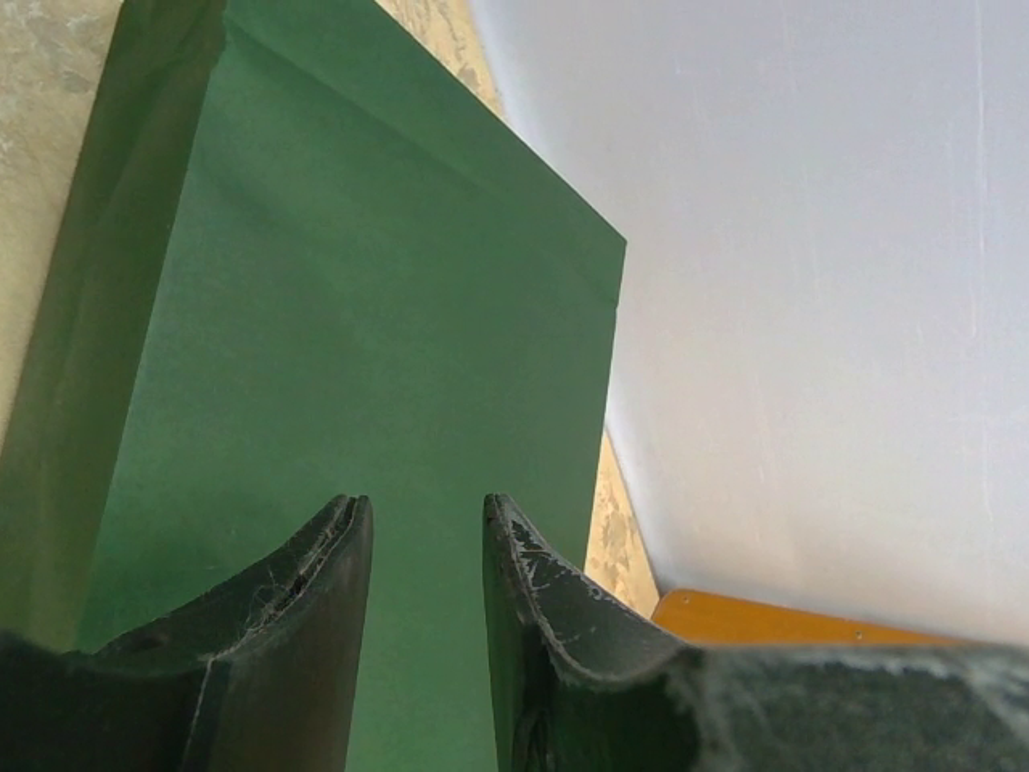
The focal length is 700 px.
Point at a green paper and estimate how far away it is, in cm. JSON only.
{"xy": [367, 354], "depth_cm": 22.1}
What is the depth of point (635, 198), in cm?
44.0
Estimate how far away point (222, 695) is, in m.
0.054
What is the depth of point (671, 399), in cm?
51.7
